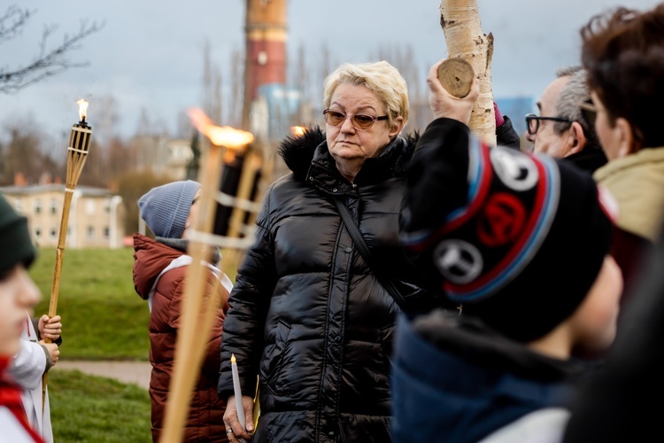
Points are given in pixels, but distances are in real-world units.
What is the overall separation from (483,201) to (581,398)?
24.7 inches

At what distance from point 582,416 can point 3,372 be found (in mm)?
1300

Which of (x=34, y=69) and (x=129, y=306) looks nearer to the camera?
(x=34, y=69)

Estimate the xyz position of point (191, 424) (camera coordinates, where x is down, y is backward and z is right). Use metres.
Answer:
(0.96, -4.72, -0.66)

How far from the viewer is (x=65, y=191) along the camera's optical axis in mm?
4930

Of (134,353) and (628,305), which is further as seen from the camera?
(134,353)

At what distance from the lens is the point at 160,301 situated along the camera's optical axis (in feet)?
15.9

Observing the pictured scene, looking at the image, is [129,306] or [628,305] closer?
[628,305]

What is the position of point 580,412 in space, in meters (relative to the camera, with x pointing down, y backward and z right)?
(0.22, -1.14, 0.28)

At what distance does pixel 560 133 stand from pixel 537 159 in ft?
4.35

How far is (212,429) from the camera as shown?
474 centimetres

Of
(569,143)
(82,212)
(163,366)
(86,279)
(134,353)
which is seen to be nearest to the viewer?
(569,143)

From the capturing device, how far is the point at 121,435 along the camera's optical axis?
8367mm

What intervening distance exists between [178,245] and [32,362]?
993mm

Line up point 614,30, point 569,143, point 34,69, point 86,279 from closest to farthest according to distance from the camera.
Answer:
point 614,30, point 569,143, point 34,69, point 86,279

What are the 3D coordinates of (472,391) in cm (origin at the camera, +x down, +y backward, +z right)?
(27, -160, 22)

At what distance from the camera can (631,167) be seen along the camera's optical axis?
2086 mm

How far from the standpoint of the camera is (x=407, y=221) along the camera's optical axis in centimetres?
190

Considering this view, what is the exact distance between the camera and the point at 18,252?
1.94 m

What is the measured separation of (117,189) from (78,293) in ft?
112

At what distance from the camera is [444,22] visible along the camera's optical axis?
3.81 meters

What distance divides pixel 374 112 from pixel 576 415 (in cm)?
301

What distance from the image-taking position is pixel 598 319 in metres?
1.80
